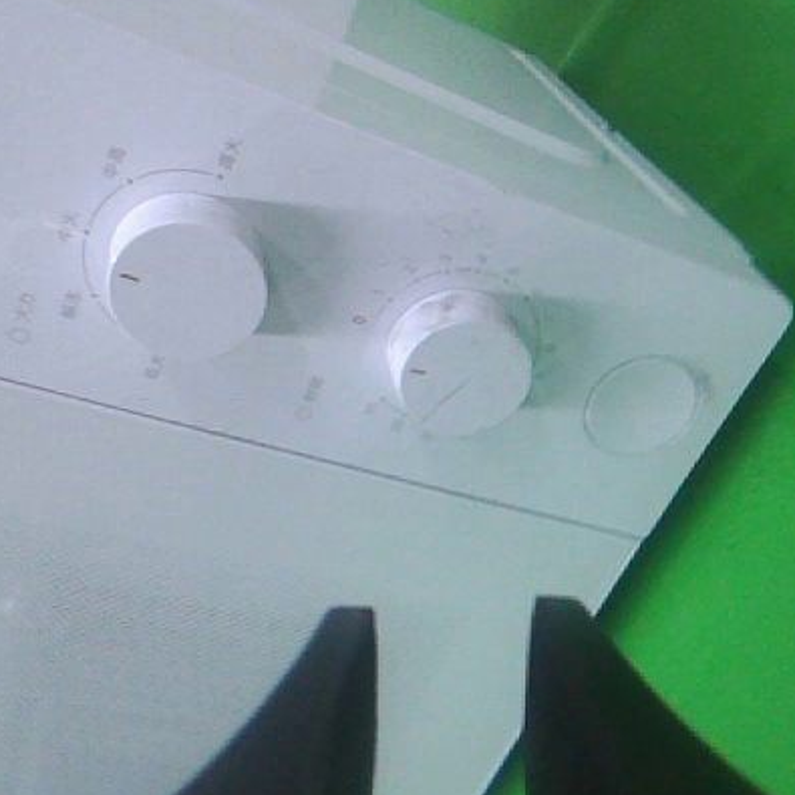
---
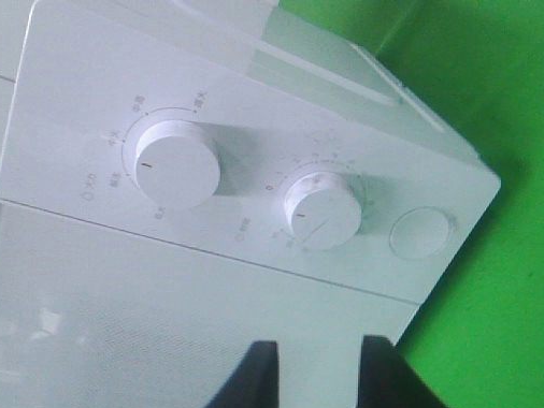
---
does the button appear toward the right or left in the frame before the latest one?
right
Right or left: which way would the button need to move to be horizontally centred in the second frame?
left
